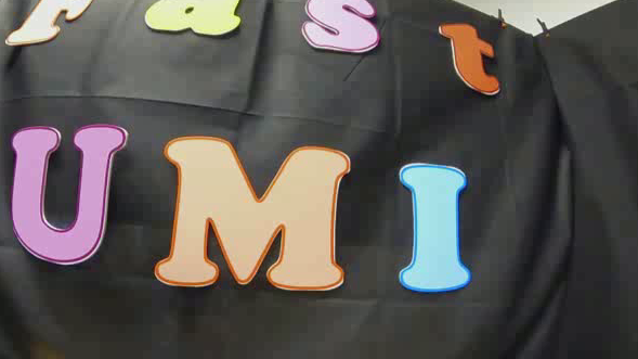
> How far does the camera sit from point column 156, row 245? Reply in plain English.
Depth: 23.9 inches.
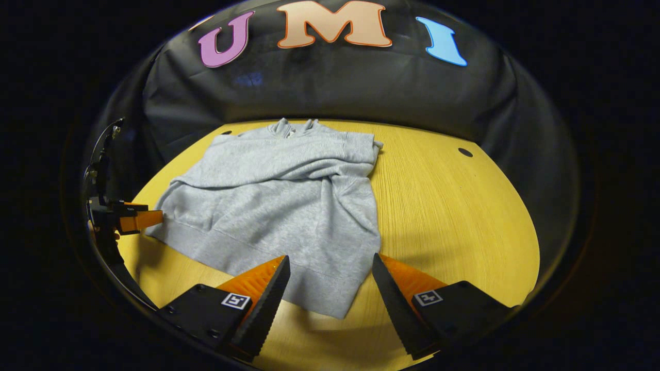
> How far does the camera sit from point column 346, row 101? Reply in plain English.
Depth: 19.1 inches.
